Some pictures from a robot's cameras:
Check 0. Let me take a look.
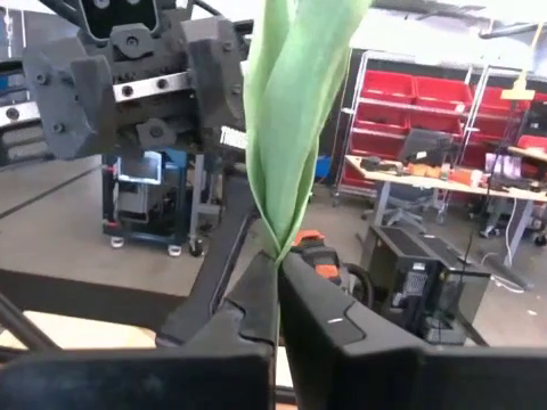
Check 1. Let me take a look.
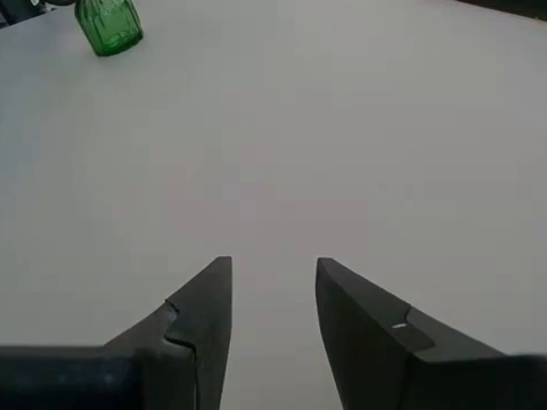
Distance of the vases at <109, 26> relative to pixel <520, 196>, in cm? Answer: 41.1 centimeters
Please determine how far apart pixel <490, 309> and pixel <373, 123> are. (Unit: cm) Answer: 13.1 centimeters
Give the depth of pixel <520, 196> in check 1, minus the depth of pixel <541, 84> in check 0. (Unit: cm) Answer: -368.2 centimeters
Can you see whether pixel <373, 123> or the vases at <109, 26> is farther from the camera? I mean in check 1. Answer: the vases at <109, 26>
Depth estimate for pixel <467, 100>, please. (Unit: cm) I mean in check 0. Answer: 390.0 centimeters
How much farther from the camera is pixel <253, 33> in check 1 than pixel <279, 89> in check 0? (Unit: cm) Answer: 27.5 centimeters
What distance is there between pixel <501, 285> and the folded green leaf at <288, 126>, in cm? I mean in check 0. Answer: 358.6 centimeters
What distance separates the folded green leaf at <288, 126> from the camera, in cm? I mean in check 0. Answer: 9.7 centimeters
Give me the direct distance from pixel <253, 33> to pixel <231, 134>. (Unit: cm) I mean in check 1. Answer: 16.4 centimeters
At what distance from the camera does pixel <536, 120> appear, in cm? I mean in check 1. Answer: 21.4 centimeters
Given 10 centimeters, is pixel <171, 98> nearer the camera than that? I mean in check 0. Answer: no
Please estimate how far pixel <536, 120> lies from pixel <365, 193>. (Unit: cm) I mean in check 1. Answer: 10.4 centimeters
